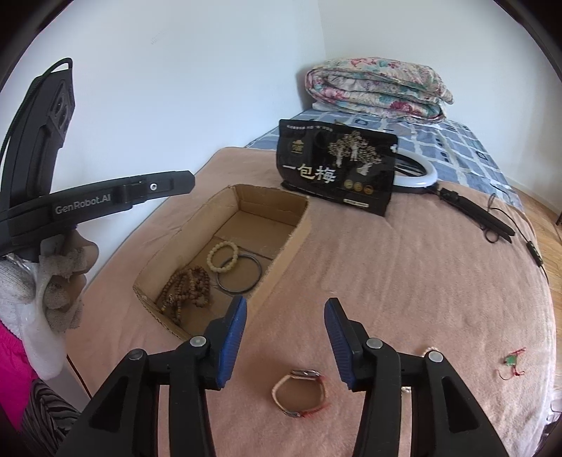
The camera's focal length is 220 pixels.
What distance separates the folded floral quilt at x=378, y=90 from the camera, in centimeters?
around 77.1 centimeters

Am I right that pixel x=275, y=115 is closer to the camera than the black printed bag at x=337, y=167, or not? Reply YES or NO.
NO

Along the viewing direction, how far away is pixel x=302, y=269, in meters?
around 0.315 meters

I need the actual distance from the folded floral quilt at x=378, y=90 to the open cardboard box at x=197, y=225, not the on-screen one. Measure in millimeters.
around 1025 millimeters

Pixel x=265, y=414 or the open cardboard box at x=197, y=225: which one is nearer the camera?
pixel x=265, y=414

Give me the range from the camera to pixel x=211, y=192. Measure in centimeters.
around 50.0 centimeters

